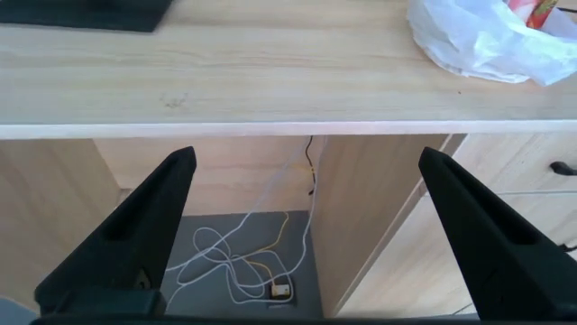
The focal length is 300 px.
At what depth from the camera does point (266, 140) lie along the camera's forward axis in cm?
97.3

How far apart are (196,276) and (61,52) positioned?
93.0 cm

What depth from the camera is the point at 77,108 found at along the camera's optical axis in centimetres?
30.2

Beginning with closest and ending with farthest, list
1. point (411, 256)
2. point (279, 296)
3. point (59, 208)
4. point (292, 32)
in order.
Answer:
point (292, 32) < point (411, 256) < point (59, 208) < point (279, 296)

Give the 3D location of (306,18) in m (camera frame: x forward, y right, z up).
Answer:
(0.480, 0.026, 0.239)

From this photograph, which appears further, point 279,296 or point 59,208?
point 279,296

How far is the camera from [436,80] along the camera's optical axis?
38.1cm

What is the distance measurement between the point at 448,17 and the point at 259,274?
40.11 inches

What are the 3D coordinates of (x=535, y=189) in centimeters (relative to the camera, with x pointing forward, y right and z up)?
(45.4, 36.6, -3.1)

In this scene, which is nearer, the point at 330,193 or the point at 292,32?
the point at 292,32

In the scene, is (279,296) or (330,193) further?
(279,296)

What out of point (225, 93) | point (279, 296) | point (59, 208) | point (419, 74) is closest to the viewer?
point (225, 93)

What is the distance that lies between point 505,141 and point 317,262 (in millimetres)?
888

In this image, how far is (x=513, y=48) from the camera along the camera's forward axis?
318 mm

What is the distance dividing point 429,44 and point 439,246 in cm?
38.4

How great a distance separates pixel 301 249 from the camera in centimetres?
120.2

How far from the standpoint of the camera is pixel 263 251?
3.903ft

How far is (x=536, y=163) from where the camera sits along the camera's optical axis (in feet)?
1.318

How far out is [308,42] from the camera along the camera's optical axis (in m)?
0.425

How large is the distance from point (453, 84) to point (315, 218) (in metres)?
0.839

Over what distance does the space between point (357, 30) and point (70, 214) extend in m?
0.847

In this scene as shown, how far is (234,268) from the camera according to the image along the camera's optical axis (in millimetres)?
1146

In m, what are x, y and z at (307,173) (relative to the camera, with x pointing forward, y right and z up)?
(1.109, 0.064, -0.020)
